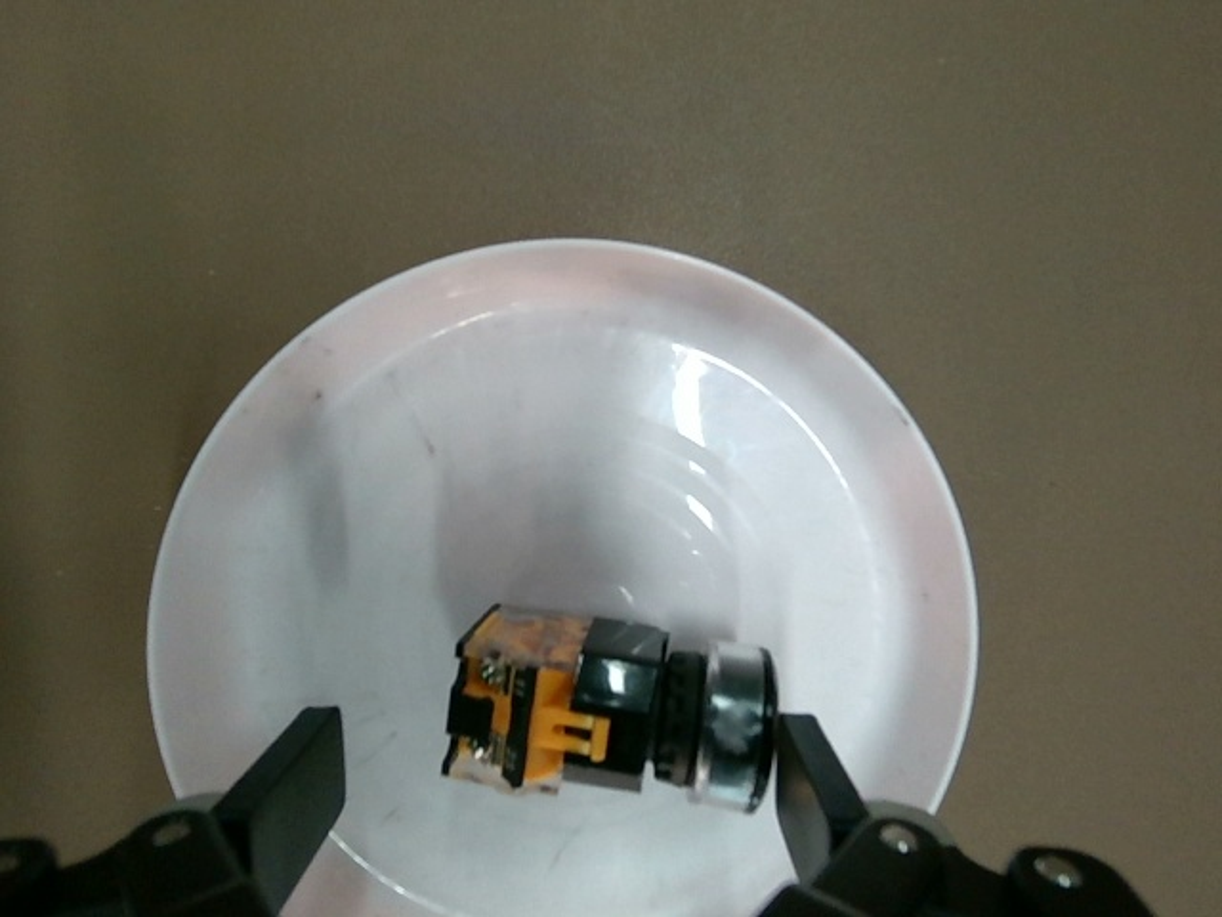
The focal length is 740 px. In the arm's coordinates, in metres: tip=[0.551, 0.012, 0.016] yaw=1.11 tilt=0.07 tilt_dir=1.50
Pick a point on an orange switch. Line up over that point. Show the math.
Orange switch: at (611, 717)
Going straight down, the gripper lands at: (567, 730)
Offset right in the image ≈ 0.009 m
Offset up in the image ≈ 0.012 m
Image right, in the arm's axes = (cos(yaw), sin(yaw)) = (cos(1.11), sin(1.11)) = (0.445, 0.896)
Image up, in the arm's axes = (-sin(yaw), cos(yaw)) = (-0.896, 0.445)
Move = offset right · image right + offset up · image up = 0.009 · (0.445, 0.896) + 0.012 · (-0.896, 0.445) = (-0.007, 0.013) m
New position = tip + move = (0.551, 0.012) + (-0.007, 0.013) = (0.544, 0.025) m
Distance to move = √((-0.007)² + 0.013²) = 0.015 m
Lined up before moving (within 0.02 m)? 0.015 < 0.02, so yes
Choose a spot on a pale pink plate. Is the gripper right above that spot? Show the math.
Pale pink plate: at (573, 421)
Going straight down, the gripper lands at: (567, 730)
Offset right in the image ≈ 0.003 m
Offset up in the image ≈ 0.068 m
Image right, in the arm's axes = (cos(yaw), sin(yaw)) = (cos(1.11), sin(1.11)) = (0.445, 0.896)
Image up, in the arm's axes = (-sin(yaw), cos(yaw)) = (-0.896, 0.445)
Move = offset right · image right + offset up · image up = 0.003 · (0.445, 0.896) + 0.068 · (-0.896, 0.445) = (-0.060, 0.033) m
New position = tip + move = (0.551, 0.012) + (-0.060, 0.033) = (0.491, 0.045) m
Distance to move = √((-0.060)² + 0.033²) = 0.068 m
Lined up (within 0.02 m)? 0.068 ≥ 0.02, so no
